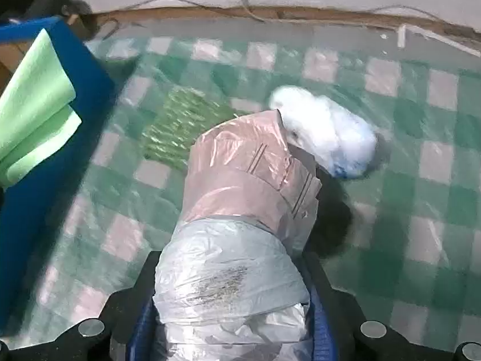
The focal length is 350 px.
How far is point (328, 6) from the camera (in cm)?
81.2
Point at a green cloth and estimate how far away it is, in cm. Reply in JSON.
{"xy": [30, 113], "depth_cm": 16.1}
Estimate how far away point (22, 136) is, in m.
0.159
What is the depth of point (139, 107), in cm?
33.4
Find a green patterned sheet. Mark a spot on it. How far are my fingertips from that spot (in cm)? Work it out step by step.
Where the fingertips would meet: at (235, 270), depth ≈ 12.9 cm
Green patterned sheet: at (179, 124), depth ≈ 31.2 cm
Ahead = object depth − fingertip depth = 31.2 − 12.9 = 18.3 cm
Right of the fingertips ≈ -4.9 cm
Down from the fingertips ≈ -8.0 cm
Straight-line distance = √(ahead² + right² + down²) = √(18.3² + (-4.9)² + (-8.0)²) = 20.6 cm
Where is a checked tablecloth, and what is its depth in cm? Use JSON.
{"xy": [476, 204], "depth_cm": 24.1}
